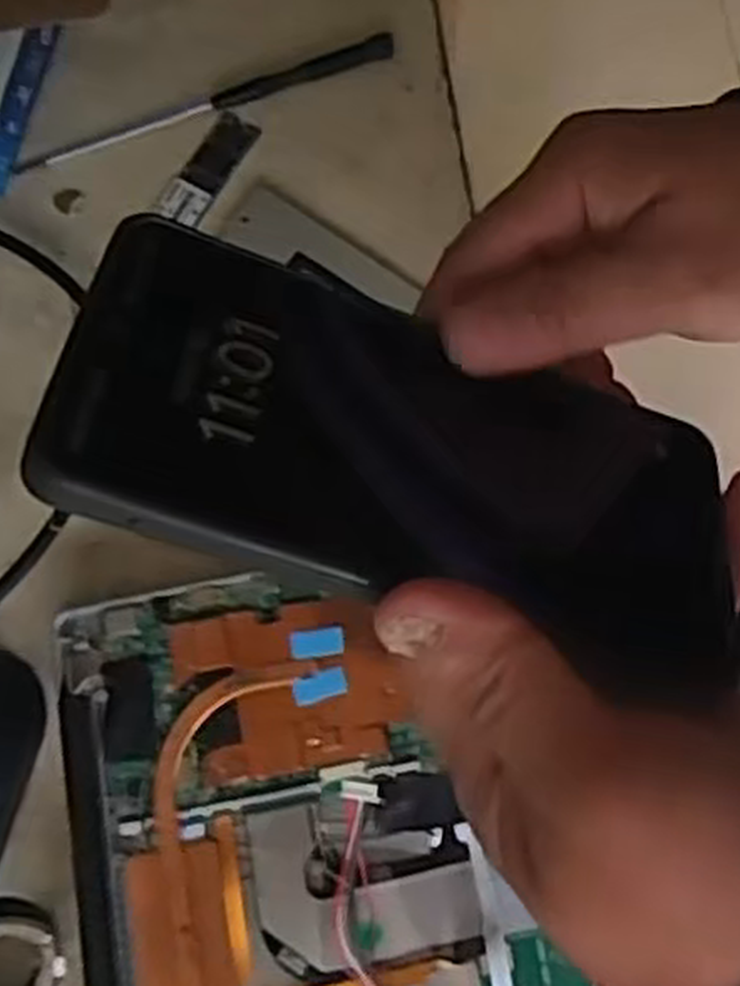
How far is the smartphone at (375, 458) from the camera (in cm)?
25.3
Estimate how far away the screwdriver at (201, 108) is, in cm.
53.0
